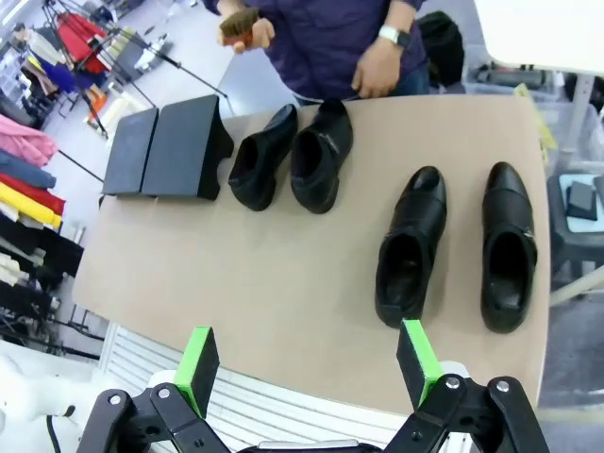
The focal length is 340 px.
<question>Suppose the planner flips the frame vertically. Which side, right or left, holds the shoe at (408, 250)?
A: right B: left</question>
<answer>A</answer>
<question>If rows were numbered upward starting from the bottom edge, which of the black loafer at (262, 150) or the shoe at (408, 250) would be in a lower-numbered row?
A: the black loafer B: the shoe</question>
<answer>B</answer>
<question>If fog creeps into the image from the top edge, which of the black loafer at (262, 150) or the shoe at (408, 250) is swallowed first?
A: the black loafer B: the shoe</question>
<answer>A</answer>
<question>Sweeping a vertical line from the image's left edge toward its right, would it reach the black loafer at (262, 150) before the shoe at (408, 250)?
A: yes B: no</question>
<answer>A</answer>
